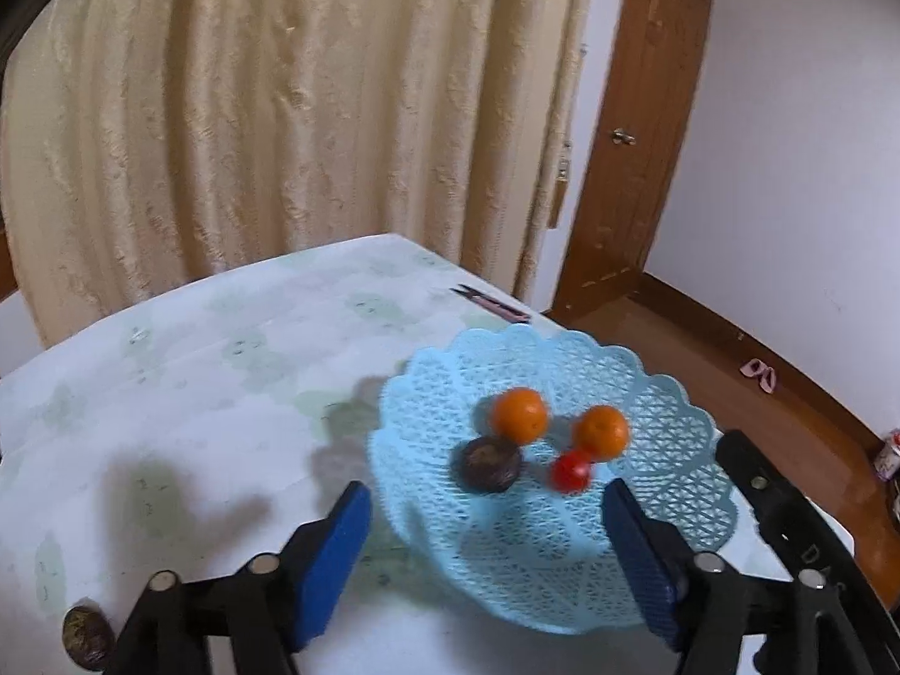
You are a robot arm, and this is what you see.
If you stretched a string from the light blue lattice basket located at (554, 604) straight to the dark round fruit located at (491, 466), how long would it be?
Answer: around 8.9 cm
